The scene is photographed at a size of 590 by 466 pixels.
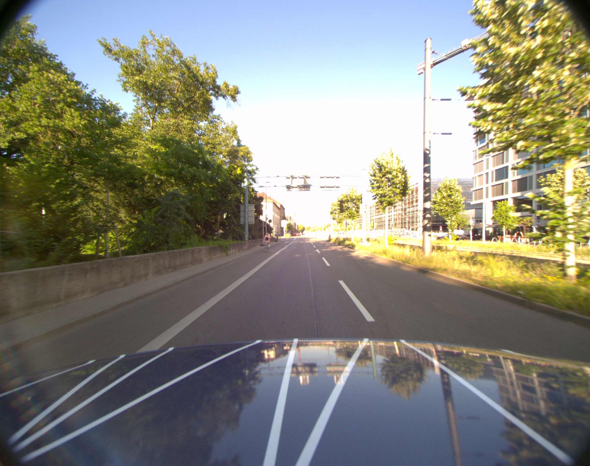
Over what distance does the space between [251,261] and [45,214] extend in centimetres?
796

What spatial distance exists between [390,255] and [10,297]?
12.7 metres

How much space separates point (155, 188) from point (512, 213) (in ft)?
152

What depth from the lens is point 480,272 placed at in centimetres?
655

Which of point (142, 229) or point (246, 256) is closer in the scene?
point (142, 229)

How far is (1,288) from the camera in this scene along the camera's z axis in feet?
11.1

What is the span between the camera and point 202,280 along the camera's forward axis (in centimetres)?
754

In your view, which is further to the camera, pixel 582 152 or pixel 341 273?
pixel 341 273

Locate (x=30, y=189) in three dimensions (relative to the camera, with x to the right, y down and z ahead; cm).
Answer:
(-733, -127, 571)

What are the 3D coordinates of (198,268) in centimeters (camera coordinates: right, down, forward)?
(-437, 149, 923)

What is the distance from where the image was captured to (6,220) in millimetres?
4820

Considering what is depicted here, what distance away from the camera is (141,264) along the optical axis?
6257mm

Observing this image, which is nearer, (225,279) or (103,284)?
(103,284)

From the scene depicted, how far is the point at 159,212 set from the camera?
10.2m

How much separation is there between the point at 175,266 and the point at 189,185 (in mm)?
6341

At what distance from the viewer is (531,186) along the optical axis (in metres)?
36.0

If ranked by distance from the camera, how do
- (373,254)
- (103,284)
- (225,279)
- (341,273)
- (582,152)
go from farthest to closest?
(373,254) > (341,273) > (225,279) > (103,284) > (582,152)

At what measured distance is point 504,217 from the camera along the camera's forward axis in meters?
31.3

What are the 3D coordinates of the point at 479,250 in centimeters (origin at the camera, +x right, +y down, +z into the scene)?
(1363, 116, 1539)

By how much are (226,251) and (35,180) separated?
7.91 metres

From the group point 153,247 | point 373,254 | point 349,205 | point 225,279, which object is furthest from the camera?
point 349,205

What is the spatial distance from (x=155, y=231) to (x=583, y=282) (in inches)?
608

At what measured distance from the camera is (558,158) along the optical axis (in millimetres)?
3978
